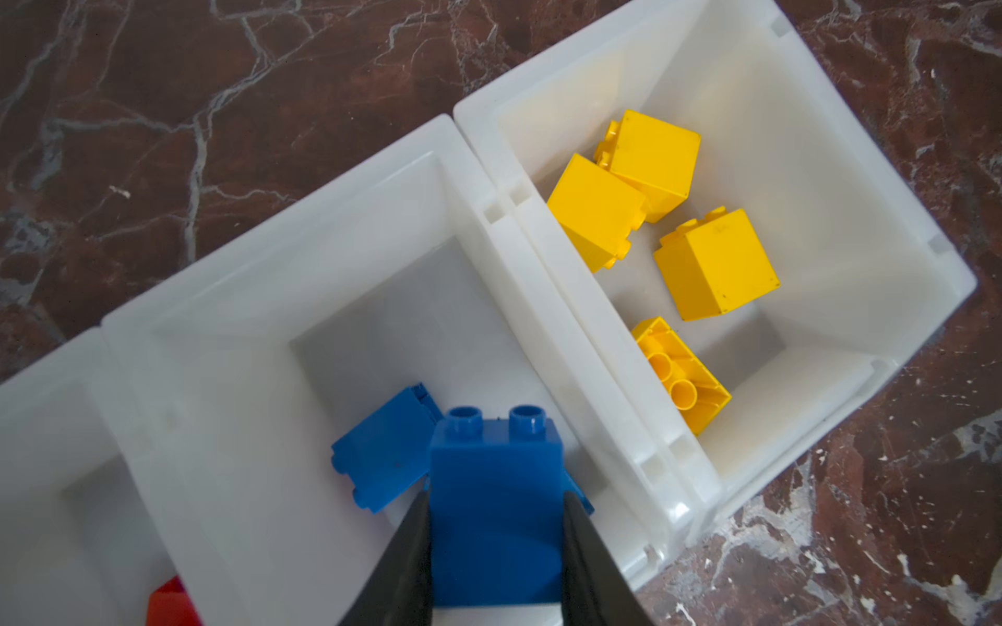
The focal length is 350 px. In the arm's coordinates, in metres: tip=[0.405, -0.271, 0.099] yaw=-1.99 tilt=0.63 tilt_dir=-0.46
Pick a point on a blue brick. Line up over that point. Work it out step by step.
Blue brick: pixel (496, 515)
Where the gripper would land: (496, 514)
Gap right in the picture ≈ -0.001 m
Gap up in the picture ≈ 0.006 m
Picture right, in the arm's axes = (cos(yaw), sin(yaw)) = (cos(-1.99), sin(-1.99)) = (-0.407, -0.913)
Picture up, in the arm's axes = (-sin(yaw), cos(yaw)) = (0.913, -0.407)
Move = gap right × picture right + gap up × picture up = -0.001 × (-0.407, -0.913) + 0.006 × (0.913, -0.407) = (0.006, -0.002) m
New position = tip + move = (0.405, -0.271) + (0.006, -0.002) = (0.411, -0.273) m
Length of the move = √(0.006² + (-0.002)²) = 0.006 m
Lined up before moving (within 0.02 m)? 0.006 < 0.02, so yes
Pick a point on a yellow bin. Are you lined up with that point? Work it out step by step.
Yellow bin: pixel (813, 162)
Where the gripper would land: (496, 514)
Gap right in the picture ≈ 0.120 m
Gap up in the picture ≈ 0.108 m
Picture right, in the arm's axes = (cos(yaw), sin(yaw)) = (cos(-1.99), sin(-1.99)) = (-0.407, -0.913)
Picture up, in the arm's axes = (-sin(yaw), cos(yaw)) = (0.913, -0.407)
Move = gap right × picture right + gap up × picture up = 0.120 × (-0.407, -0.913) + 0.108 × (0.913, -0.407) = (0.050, -0.154) m
New position = tip + move = (0.405, -0.271) + (0.050, -0.154) = (0.455, -0.425) m
Length of the move = √(0.050² + (-0.154)²) = 0.162 m
Lined up (within 0.02 m)? 0.162 ≥ 0.02, so no
